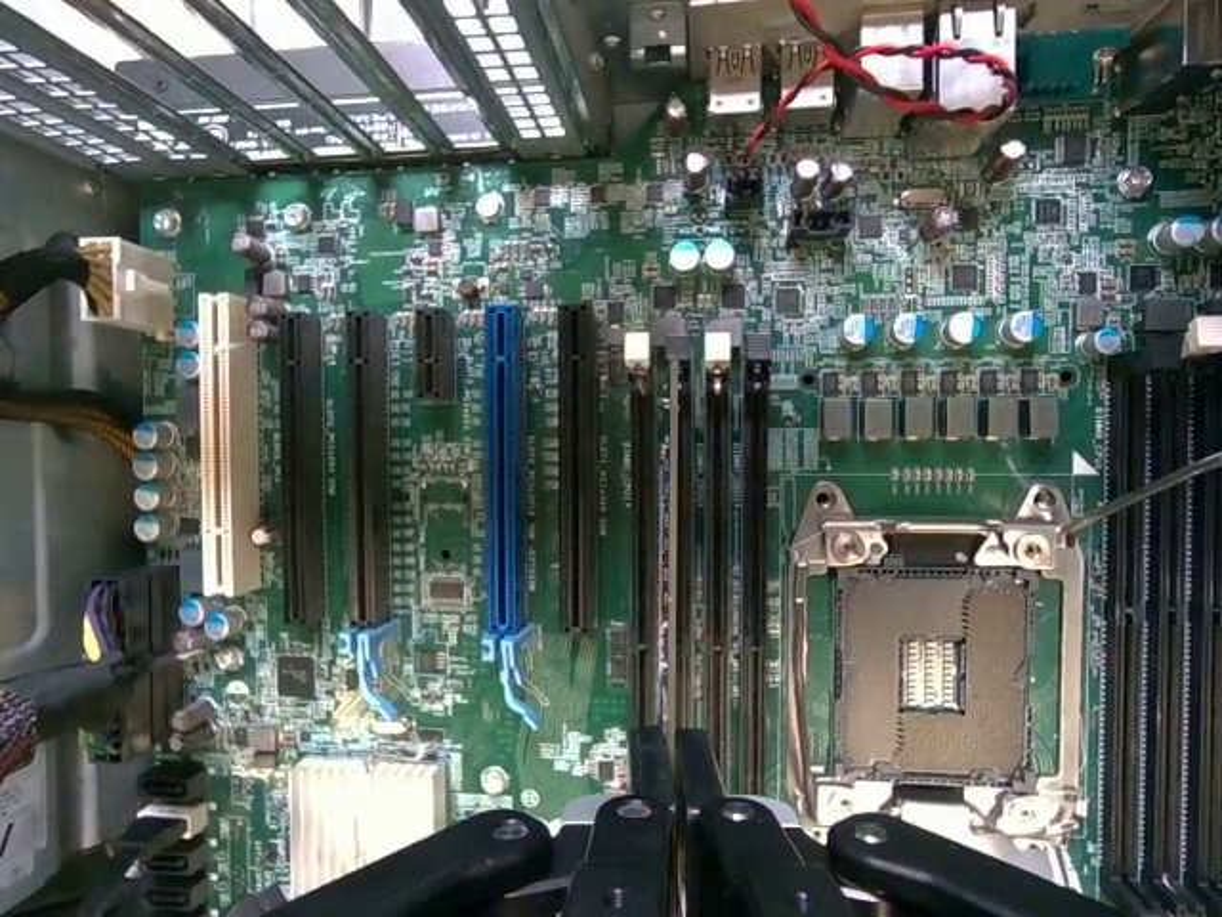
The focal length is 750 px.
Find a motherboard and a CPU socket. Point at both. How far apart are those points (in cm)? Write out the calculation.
Motherboard: pixel (442, 249), depth ≈ 21.7 cm
CPU socket: pixel (936, 669), depth ≈ 20.2 cm
Difference in the image plane ≈ 18.1 cm
Depth difference = 21.7 - 20.2 = 1.5 cm
Distance = sqrt(difference in the image plane^2 + depth difference^2) = sqrt(18.1^2 + 1.5^2) = 18.2 cm
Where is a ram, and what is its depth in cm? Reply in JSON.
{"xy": [671, 553], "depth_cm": 20.8}
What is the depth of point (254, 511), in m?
0.221
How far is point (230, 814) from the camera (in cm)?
23.0
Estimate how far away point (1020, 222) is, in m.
0.197
